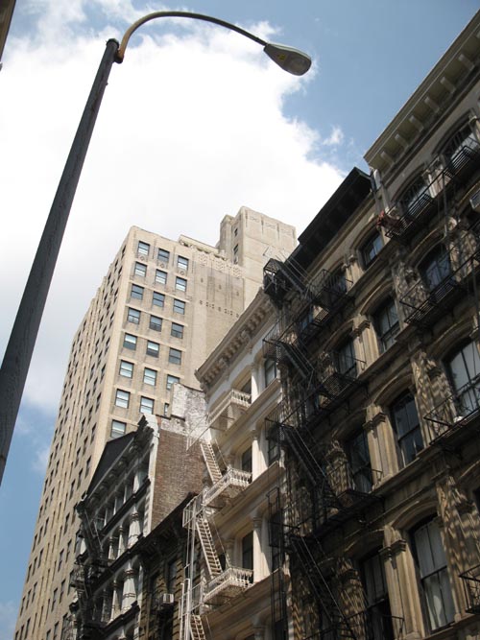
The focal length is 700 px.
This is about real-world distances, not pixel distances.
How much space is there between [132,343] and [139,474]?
34.0 m

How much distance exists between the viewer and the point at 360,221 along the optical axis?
2775cm

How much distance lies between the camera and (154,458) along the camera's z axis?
132ft

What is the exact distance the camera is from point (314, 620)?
854 inches

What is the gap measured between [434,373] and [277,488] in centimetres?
924

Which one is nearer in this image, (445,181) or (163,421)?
(445,181)

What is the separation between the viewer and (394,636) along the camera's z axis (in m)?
17.9

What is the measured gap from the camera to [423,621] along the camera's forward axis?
1725 centimetres

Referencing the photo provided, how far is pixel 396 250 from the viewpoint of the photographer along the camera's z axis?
24188 mm

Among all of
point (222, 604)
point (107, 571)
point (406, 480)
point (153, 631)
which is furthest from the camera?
point (107, 571)

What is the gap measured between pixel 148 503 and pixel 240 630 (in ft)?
45.5

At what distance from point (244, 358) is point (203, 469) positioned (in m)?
9.03

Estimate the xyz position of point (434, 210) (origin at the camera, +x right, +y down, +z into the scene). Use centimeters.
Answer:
(633, -356, 2278)

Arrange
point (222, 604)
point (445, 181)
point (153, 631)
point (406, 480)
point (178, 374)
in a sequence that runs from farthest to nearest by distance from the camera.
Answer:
point (178, 374) > point (153, 631) > point (222, 604) > point (445, 181) > point (406, 480)

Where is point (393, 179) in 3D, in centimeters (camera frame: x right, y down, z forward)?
(575, -526, 2625)

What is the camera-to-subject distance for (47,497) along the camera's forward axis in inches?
3076

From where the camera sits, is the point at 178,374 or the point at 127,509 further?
the point at 178,374

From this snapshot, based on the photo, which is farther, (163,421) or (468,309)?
(163,421)

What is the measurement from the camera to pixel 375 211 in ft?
87.8

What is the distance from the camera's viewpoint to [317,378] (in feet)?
87.2

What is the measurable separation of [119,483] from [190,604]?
16860 mm

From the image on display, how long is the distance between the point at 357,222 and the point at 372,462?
1047 cm

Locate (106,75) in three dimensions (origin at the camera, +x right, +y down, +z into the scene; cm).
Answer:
(-183, -335, 958)
